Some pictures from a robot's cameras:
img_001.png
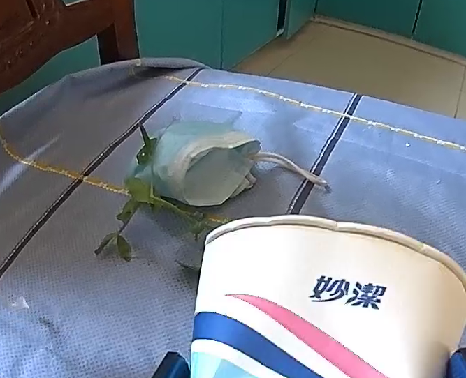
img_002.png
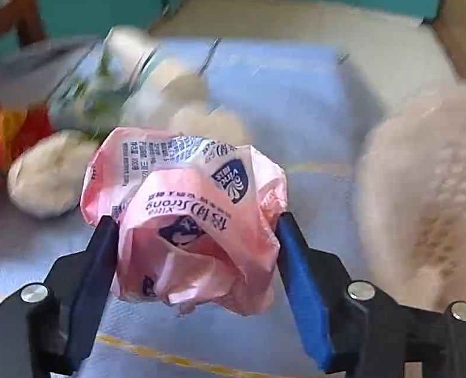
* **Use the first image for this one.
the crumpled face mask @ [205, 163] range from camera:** 9.8 inches
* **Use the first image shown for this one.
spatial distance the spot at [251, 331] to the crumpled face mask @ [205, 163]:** 6.0 inches
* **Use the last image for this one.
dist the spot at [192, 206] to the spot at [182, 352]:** 4.8 inches
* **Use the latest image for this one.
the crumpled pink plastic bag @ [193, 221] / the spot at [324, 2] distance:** 69.2 inches
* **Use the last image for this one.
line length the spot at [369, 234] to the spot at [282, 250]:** 3.5 inches
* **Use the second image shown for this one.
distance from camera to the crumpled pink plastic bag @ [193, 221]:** 3.5 inches
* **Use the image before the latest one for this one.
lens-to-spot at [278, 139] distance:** 13.1 inches
